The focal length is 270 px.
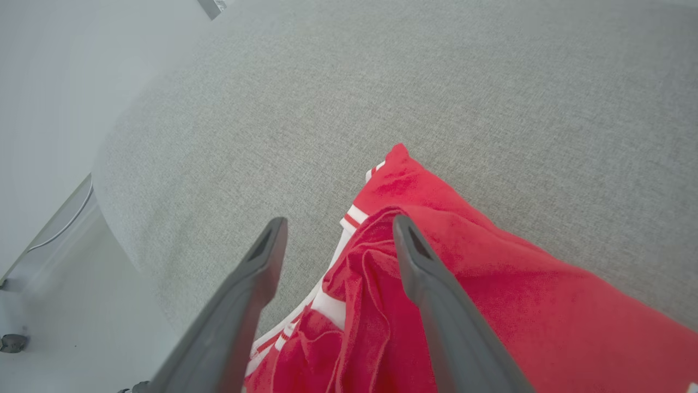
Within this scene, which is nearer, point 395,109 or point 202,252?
point 395,109

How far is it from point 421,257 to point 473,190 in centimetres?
10.2

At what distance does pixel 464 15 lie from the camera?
235 millimetres

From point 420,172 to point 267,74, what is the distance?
0.214 m

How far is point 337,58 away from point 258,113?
0.094 metres

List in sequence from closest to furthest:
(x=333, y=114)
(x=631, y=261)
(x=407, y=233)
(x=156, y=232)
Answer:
(x=407, y=233), (x=631, y=261), (x=333, y=114), (x=156, y=232)

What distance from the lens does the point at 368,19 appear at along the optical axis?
0.272 m

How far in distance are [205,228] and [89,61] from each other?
761mm

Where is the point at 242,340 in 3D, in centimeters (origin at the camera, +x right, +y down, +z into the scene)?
(-2.7, 3.1, 6.7)

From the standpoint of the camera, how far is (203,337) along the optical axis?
60mm

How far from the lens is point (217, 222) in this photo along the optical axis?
23.5cm

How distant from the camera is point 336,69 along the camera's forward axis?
0.820 feet

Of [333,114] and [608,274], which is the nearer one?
[608,274]

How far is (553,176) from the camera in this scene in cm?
15.5

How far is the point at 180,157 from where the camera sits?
0.287 meters

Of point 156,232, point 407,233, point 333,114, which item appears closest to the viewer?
point 407,233

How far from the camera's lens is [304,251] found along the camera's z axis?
192mm

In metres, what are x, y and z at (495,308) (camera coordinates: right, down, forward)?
(0.073, 0.046, 0.132)

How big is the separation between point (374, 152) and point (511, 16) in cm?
17.2

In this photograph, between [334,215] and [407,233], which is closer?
[407,233]

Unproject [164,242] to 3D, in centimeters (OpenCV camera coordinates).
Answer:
(-18.1, 2.6, 26.0)

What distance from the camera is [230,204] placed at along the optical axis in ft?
0.773

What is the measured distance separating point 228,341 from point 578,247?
168mm
